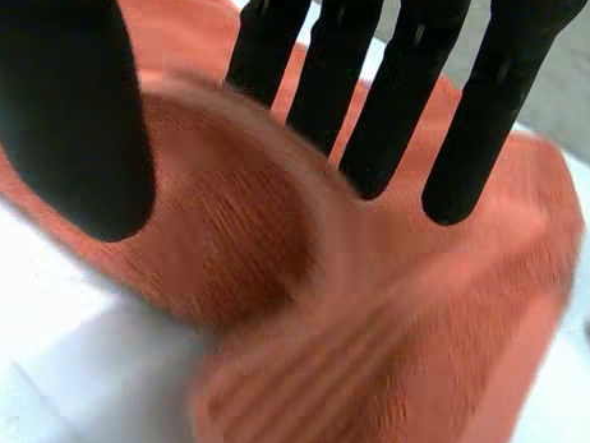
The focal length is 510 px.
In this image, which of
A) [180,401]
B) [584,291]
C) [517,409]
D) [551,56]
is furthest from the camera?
[551,56]

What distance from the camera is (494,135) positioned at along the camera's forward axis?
120 millimetres

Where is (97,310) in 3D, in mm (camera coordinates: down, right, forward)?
(26, -57, 142)

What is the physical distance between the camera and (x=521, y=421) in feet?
0.59

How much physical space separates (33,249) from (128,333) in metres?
0.04

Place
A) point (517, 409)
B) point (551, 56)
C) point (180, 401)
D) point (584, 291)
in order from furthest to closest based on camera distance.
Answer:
1. point (551, 56)
2. point (584, 291)
3. point (517, 409)
4. point (180, 401)

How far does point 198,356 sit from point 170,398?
0.01 m

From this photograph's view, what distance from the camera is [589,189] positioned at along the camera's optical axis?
0.44 metres

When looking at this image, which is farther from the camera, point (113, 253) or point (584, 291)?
point (584, 291)

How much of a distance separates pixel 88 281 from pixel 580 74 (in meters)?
0.53

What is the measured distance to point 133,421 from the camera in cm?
12.3

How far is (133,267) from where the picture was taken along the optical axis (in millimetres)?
153

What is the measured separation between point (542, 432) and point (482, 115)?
126mm

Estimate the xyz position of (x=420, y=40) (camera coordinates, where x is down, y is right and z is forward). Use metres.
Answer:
(-0.045, 0.031, 0.126)

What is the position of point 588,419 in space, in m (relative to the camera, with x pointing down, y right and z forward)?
(0.077, 0.113, 0.195)

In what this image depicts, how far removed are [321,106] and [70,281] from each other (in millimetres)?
88

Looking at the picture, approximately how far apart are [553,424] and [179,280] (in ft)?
0.48

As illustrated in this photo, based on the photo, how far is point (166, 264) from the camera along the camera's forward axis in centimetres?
15.3

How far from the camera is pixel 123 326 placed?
142mm

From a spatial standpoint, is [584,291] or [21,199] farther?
[584,291]

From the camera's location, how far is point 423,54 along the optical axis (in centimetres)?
12.7

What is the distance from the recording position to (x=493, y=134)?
0.12 m

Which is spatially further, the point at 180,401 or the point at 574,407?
the point at 574,407
